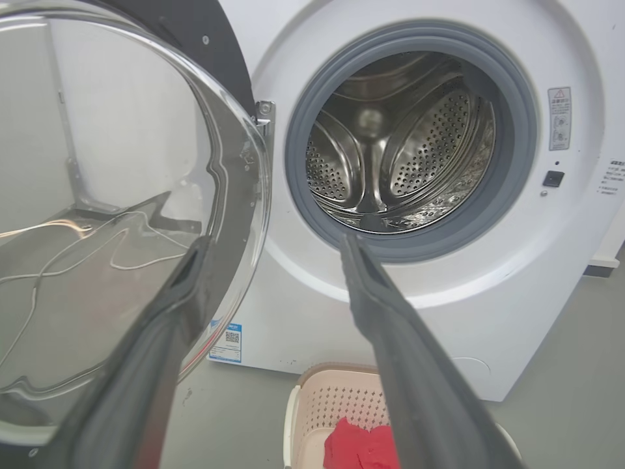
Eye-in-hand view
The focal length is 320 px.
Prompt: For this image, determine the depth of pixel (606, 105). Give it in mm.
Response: Approximately 402mm.

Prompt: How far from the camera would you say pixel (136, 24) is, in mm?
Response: Approximately 223mm.

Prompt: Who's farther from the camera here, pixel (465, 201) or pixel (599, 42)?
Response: Pixel (465, 201).

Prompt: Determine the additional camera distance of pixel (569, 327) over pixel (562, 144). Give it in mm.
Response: Approximately 498mm.

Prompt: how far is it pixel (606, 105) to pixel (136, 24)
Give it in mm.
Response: Approximately 525mm.

